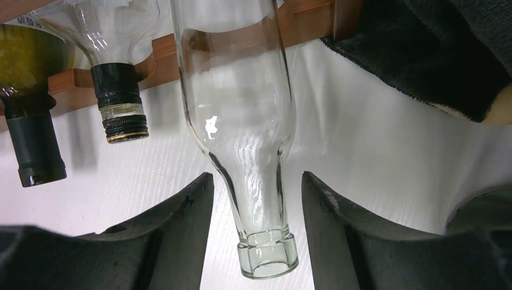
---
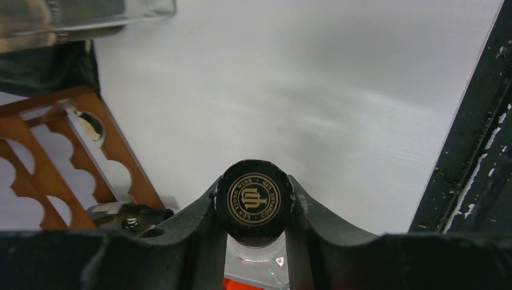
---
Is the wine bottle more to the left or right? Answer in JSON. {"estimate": "left"}
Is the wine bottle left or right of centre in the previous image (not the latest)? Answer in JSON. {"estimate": "left"}
